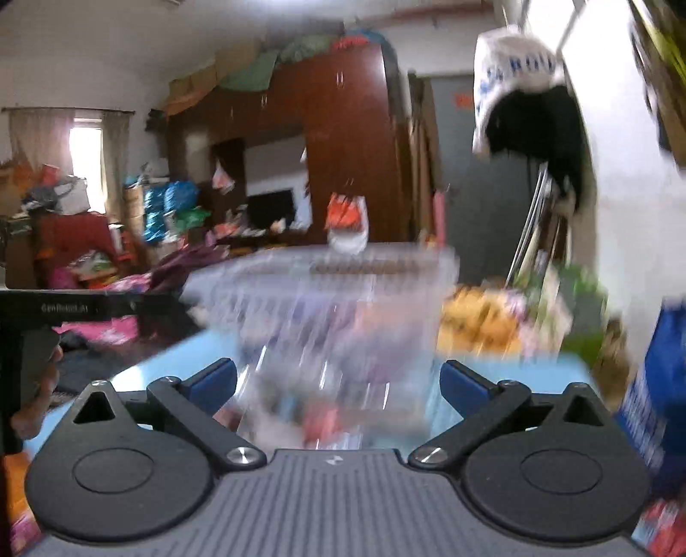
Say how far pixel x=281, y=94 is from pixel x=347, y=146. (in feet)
Around 2.8 ft
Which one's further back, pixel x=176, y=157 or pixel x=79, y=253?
Pixel x=176, y=157
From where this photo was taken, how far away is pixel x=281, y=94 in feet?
Around 8.3 ft
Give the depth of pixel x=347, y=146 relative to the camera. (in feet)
Around 8.0 ft
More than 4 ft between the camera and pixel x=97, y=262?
Yes
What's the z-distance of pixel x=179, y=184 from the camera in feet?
Around 9.7 ft
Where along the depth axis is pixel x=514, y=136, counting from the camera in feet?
Around 3.4 ft
